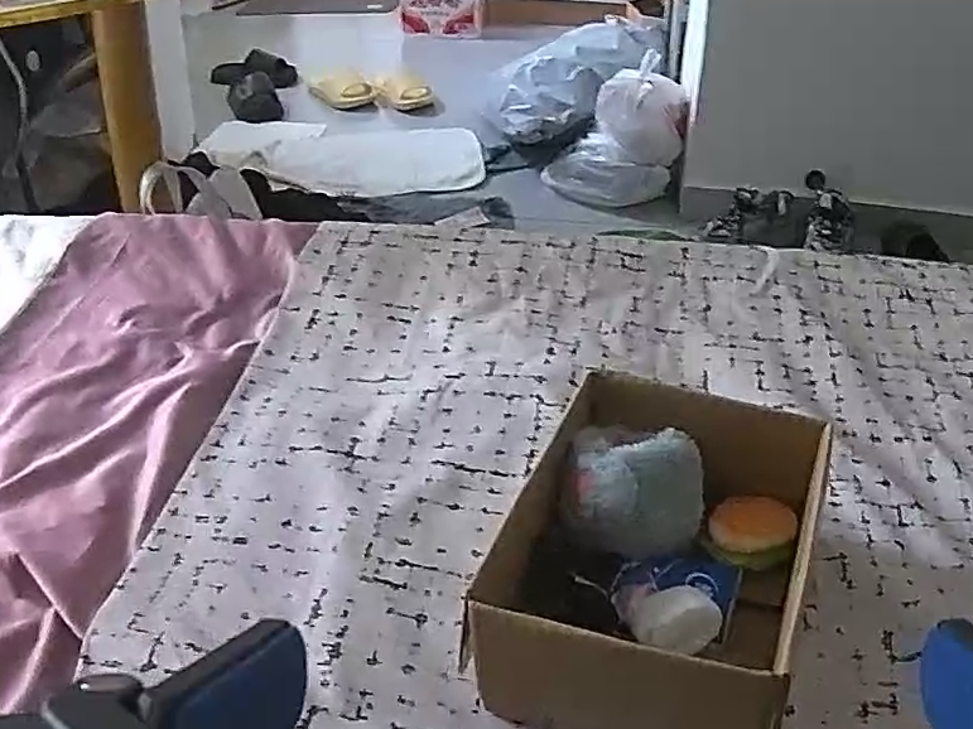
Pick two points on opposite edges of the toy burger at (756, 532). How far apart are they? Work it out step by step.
Physical size ≈ 5.3 cm
Edge pixels: (707, 520), (796, 542)
Apparent size = √((796 − 707)² + (542 − 520)²) = 92 px
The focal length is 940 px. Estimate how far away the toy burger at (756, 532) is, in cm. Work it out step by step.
Distance = focal length × physical size / apparent size = 940 × 5.3 / 92 = 54.2 cm
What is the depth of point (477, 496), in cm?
59.8
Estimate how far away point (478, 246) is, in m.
0.831
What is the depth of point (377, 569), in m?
0.534
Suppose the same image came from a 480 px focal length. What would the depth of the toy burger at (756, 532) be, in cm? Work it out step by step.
Distance = focal length × physical size / apparent size = 480 × 5.3 / 92 = 27.7 cm
